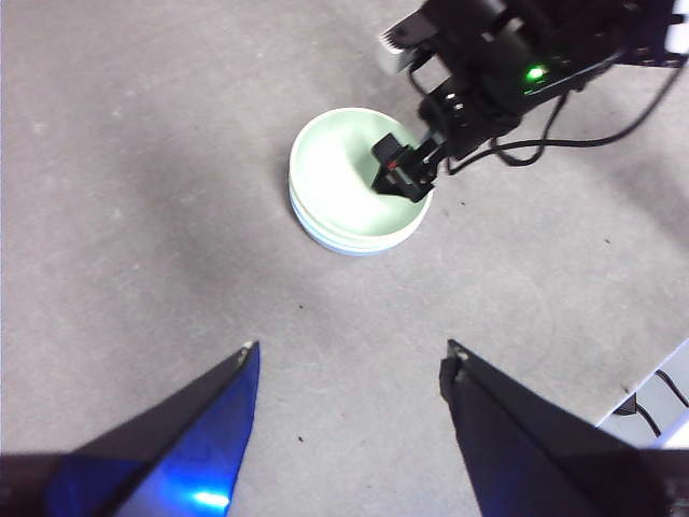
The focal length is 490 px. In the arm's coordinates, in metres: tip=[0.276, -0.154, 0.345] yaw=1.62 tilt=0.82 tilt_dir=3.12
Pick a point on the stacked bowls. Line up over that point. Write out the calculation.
Stacked bowls: pixel (350, 189)
Where the gripper would land: (327, 457)
Gap right in the picture ≈ 0.020 m
Gap up in the picture ≈ 0.254 m
Picture right, in the arm's axes = (cos(yaw), sin(yaw)) = (cos(1.62), sin(1.62)) = (-0.049, 0.999)
Picture up, in the arm's axes = (-sin(yaw), cos(yaw)) = (-0.999, -0.049)
Move = gap right × picture right + gap up × picture up = 0.020 × (-0.049, 0.999) + 0.254 × (-0.999, -0.049) = (-0.255, 0.008) m
Target = tip + move = (0.276, -0.154) + (-0.255, 0.008) = (0.021, -0.146) m
Distance to move = √((-0.255)² + 0.008²) = 0.255 m
Lined up to begin with (within 0.02 m)? 0.255 ≥ 0.02, so no
